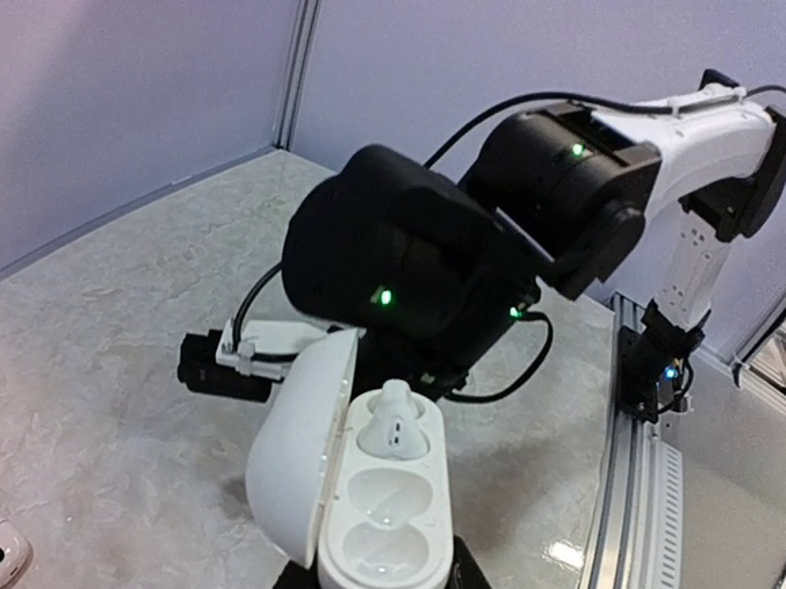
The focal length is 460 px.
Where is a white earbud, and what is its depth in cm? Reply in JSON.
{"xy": [393, 434], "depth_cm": 9.1}
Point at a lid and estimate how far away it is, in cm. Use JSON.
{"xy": [291, 453], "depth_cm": 7.3}
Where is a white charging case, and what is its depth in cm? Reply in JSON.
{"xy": [375, 516], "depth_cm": 8.0}
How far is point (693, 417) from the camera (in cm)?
57.3
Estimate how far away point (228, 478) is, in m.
0.356
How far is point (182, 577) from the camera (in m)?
0.283
